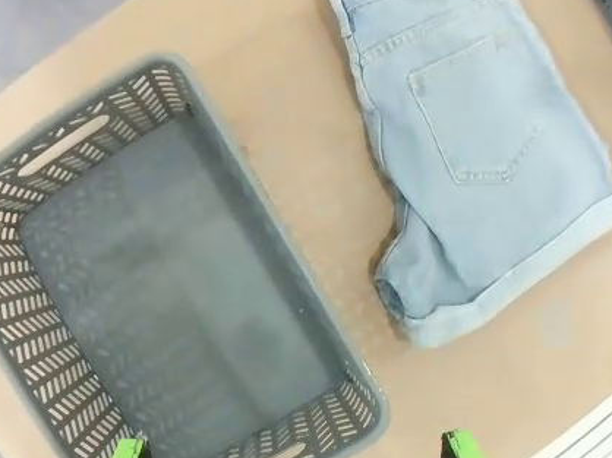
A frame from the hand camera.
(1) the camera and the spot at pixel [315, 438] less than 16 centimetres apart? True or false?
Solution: false
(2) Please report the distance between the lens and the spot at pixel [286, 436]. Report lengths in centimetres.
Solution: The depth is 40.7 centimetres.
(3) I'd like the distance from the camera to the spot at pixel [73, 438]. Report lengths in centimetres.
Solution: Maybe 34.8 centimetres.
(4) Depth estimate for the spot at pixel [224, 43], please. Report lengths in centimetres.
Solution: The camera is 46.3 centimetres from the spot at pixel [224, 43].
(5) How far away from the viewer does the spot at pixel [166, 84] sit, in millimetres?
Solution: About 377 millimetres.
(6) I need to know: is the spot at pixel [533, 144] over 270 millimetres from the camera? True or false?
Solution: true
